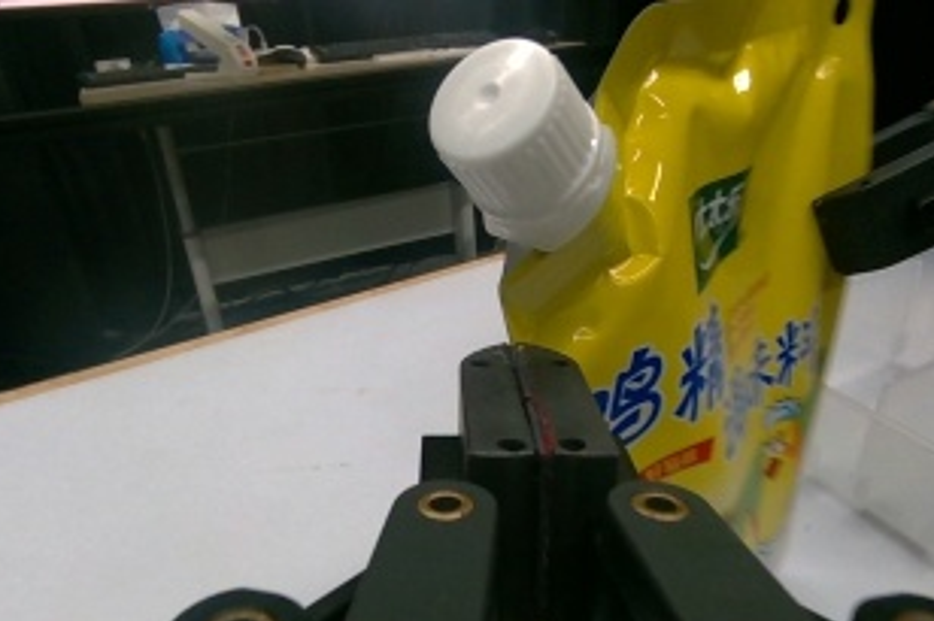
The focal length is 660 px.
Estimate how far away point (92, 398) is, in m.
0.413
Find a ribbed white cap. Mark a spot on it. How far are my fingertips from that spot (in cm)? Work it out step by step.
Where the fingertips would meet: at (505, 407), depth ≈ 11.4 cm
Ribbed white cap: at (526, 143), depth ≈ 10.3 cm
Forward = object depth − fingertip depth = 10.3 − 11.4 = -1.1 cm
Right of the fingertips ≈ 0.2 cm
Down from the fingertips ≈ -4.2 cm
Total distance = √(forward² + right² + down²) = √((-1.1)² + 0.2² + (-4.2)²) = 4.3 cm
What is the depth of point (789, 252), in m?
0.169
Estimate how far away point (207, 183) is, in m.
1.588
